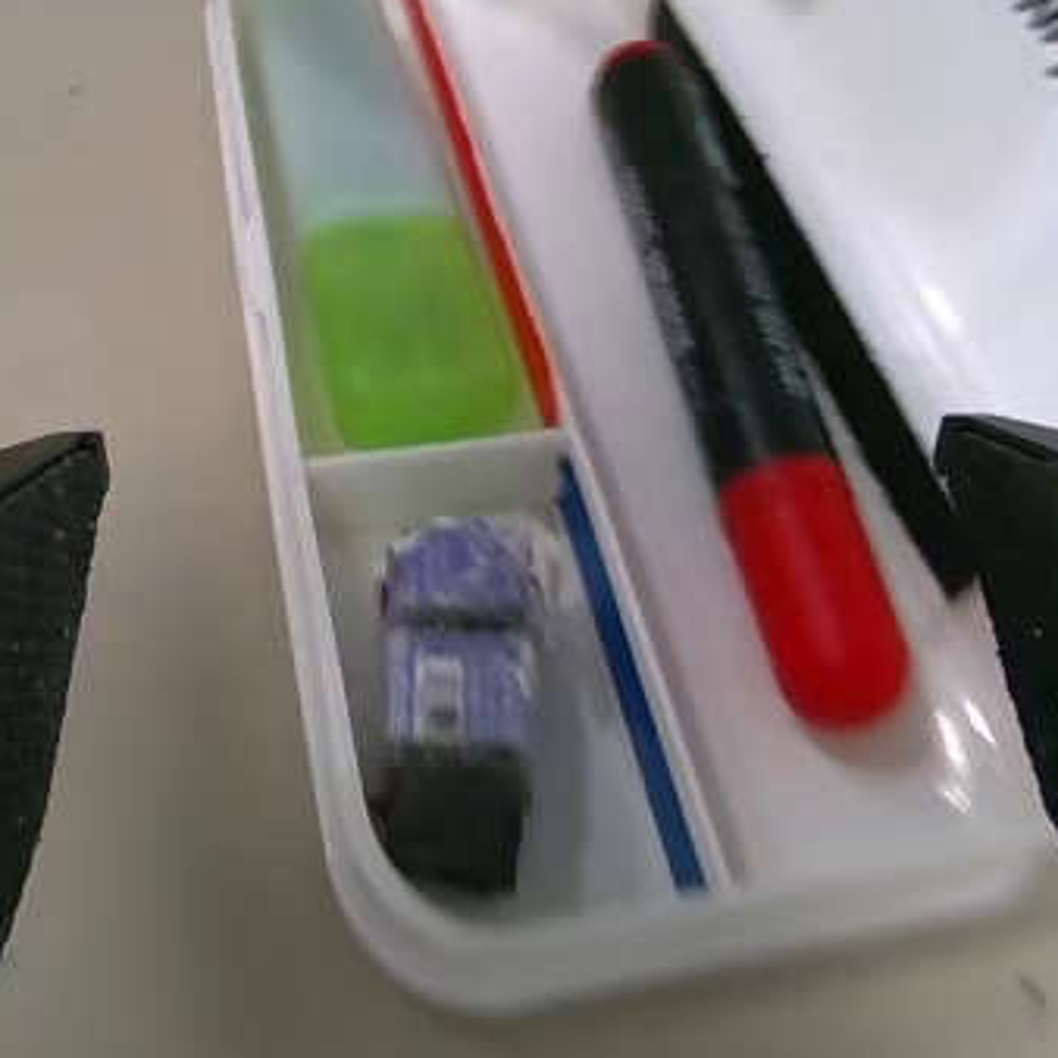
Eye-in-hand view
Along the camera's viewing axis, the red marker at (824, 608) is 15.6 cm out.
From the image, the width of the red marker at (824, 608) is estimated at 1.8 cm.
